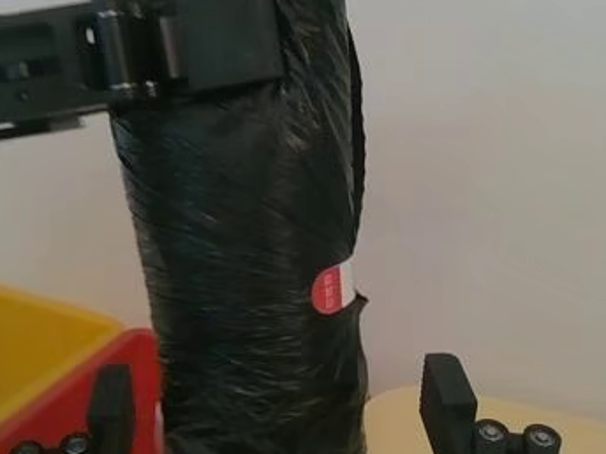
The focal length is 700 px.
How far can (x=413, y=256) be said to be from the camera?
49.8 centimetres

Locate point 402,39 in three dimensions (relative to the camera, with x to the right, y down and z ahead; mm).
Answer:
(65, -123, 460)

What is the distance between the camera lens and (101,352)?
1.563 feet

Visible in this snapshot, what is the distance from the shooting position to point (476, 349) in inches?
19.69

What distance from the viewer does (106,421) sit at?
15.0 cm

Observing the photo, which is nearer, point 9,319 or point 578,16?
point 578,16

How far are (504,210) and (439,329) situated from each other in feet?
0.33

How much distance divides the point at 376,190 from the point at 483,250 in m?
0.08

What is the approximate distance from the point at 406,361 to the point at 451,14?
0.807ft

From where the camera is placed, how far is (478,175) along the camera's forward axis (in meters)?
0.47

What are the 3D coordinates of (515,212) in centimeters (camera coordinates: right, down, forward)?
(13.9, -1.0, 46.7)

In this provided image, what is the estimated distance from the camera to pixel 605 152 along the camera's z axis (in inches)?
17.25

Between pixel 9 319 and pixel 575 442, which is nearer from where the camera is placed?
pixel 575 442

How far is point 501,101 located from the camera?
0.45 metres

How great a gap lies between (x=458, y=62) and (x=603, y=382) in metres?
0.23

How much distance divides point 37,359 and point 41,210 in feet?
0.42

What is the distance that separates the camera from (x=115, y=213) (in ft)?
1.85

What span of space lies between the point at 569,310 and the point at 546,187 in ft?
0.28

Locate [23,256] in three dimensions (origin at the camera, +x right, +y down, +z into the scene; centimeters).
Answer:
(-25.2, 2.6, 60.6)

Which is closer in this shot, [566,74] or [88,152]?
[566,74]

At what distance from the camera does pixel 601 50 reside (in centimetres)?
42.2
